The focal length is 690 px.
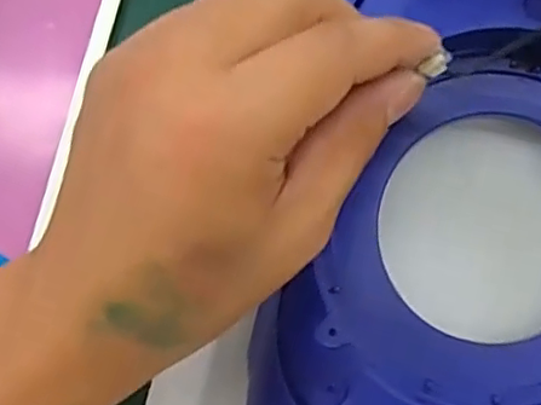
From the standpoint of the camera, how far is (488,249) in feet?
0.98

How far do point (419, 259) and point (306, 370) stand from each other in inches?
3.06

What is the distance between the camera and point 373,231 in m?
0.29

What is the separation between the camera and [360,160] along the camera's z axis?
214 mm

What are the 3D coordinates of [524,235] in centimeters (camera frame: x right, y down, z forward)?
(11.3, 1.5, 29.6)

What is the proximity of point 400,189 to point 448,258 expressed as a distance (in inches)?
1.48

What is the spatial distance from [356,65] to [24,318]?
11.9 cm

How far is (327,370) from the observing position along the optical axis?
0.26 meters

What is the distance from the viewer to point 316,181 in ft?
0.67

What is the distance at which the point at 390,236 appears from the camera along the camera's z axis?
0.995 ft

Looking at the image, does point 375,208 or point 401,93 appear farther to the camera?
point 375,208

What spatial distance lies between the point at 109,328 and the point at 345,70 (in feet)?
0.32

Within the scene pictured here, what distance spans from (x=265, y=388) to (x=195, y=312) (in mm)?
86

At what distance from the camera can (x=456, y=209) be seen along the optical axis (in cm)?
30.3

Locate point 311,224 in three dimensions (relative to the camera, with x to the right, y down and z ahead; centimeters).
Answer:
(1.3, 0.6, 20.7)

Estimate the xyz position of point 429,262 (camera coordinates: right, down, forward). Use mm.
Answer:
(71, 27, 303)

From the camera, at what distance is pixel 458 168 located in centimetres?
30.4

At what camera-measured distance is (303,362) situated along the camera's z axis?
260mm

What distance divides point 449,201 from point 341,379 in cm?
9.9
